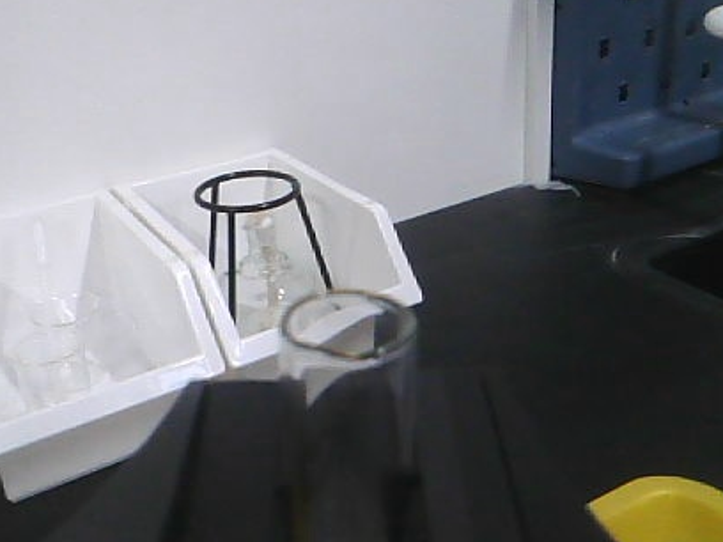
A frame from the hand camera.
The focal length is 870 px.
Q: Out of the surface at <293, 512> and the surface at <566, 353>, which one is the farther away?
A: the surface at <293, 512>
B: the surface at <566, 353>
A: B: the surface at <566, 353>
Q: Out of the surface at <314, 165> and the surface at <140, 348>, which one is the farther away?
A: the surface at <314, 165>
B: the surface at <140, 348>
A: A: the surface at <314, 165>
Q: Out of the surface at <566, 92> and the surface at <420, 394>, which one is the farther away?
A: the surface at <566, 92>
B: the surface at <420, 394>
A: A: the surface at <566, 92>
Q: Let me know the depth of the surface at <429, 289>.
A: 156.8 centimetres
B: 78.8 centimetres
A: B: 78.8 centimetres
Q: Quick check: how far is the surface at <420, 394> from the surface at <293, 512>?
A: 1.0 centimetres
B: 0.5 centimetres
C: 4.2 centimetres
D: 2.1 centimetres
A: D: 2.1 centimetres
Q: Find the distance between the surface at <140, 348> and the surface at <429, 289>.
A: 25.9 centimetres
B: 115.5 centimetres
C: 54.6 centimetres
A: A: 25.9 centimetres
